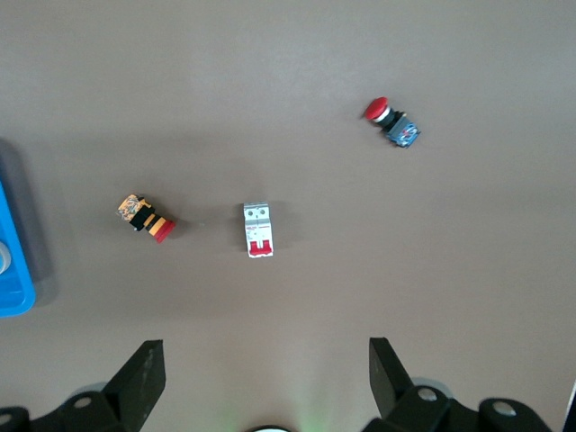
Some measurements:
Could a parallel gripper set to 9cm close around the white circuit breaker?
Yes.

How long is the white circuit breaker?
About 7.8cm.

